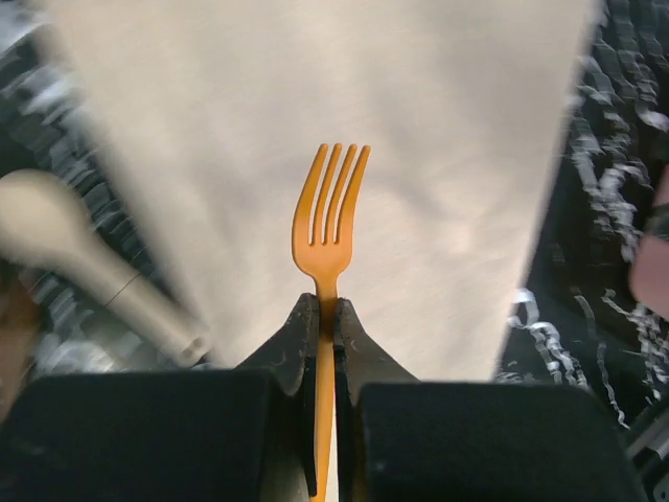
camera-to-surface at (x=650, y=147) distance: 368 mm
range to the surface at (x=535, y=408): 33 mm
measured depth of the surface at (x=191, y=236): 235 mm
